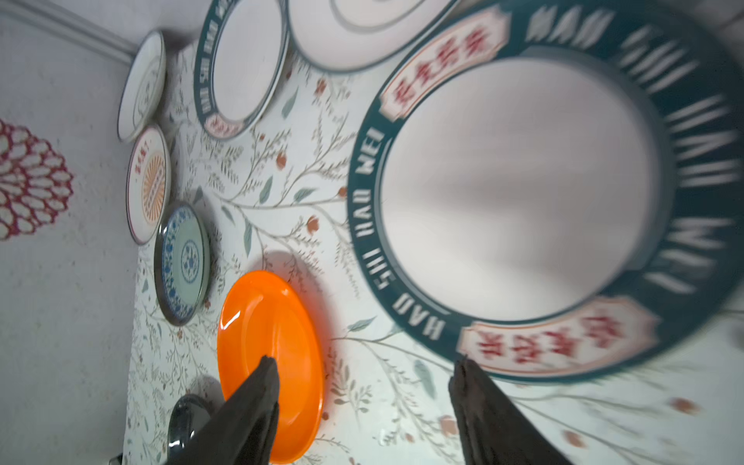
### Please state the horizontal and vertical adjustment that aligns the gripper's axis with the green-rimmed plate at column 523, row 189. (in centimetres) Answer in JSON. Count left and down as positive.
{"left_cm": -8.5, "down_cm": -4.1}

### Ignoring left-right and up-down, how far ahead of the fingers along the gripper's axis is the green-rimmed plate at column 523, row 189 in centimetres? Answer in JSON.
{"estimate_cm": 7.1}

